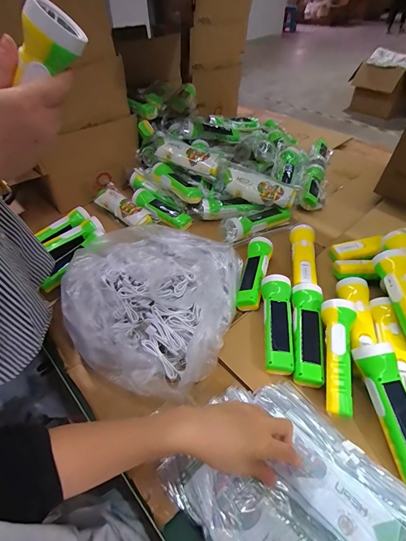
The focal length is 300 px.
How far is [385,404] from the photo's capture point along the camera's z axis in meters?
0.389

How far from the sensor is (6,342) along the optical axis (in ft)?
1.331

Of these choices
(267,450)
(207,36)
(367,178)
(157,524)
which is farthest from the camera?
(207,36)

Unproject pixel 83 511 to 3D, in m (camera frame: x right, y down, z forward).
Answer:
(-0.184, 0.371, 0.461)

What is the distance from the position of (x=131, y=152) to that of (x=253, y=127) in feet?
1.385

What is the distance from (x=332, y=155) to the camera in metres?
1.051

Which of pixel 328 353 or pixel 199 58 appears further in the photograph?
pixel 199 58

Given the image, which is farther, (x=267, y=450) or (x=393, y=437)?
(x=393, y=437)

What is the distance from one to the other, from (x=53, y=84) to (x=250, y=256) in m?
0.434

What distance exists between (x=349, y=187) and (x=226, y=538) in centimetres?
88.0

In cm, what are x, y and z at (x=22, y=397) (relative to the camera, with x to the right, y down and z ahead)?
(-30.8, 21.7, 51.0)

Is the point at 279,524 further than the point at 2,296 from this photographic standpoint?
No

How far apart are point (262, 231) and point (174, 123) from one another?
46.0 centimetres

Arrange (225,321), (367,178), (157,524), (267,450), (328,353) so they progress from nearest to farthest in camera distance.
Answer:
(267,450) < (157,524) < (328,353) < (225,321) < (367,178)

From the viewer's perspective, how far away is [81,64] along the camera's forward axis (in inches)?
23.45

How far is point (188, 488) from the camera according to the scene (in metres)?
0.364

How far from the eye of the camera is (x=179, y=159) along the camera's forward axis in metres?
0.793

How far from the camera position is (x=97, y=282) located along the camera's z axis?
0.496 meters

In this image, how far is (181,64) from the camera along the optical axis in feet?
3.443

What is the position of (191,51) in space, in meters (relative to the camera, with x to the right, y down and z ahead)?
(-0.042, -0.785, 1.069)

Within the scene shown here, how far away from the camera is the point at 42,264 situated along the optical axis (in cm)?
56.3

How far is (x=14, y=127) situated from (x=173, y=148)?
1.849 ft

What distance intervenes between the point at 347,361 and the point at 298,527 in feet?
0.674
